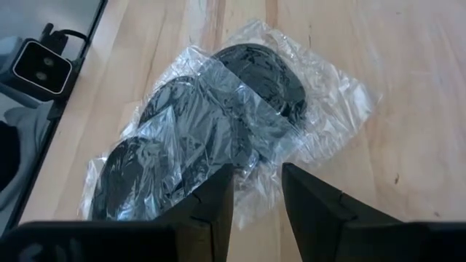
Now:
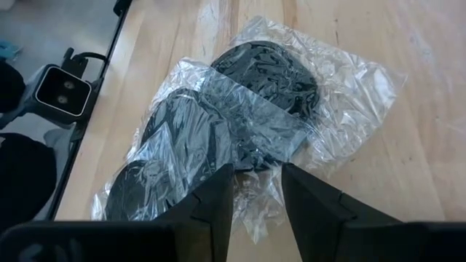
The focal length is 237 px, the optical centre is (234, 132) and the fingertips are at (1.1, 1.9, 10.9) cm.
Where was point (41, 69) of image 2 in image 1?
[15, 42]
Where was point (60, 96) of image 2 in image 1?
[38, 72]
